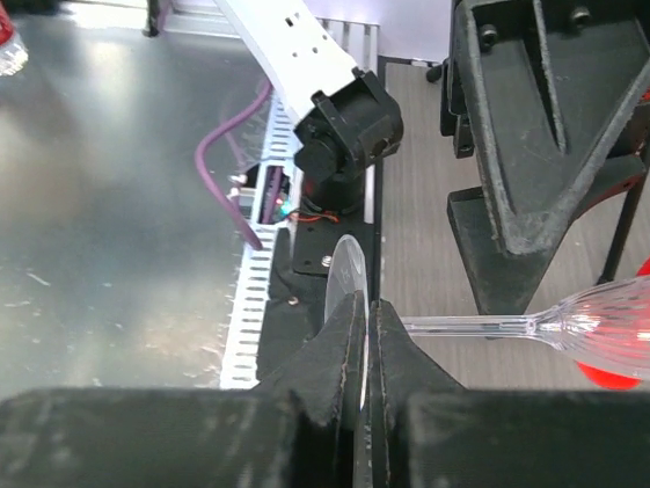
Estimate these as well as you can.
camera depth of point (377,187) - 56.3 cm
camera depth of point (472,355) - 45.8 cm
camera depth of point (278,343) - 45.9 cm
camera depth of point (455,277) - 50.2 cm
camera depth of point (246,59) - 66.4 cm
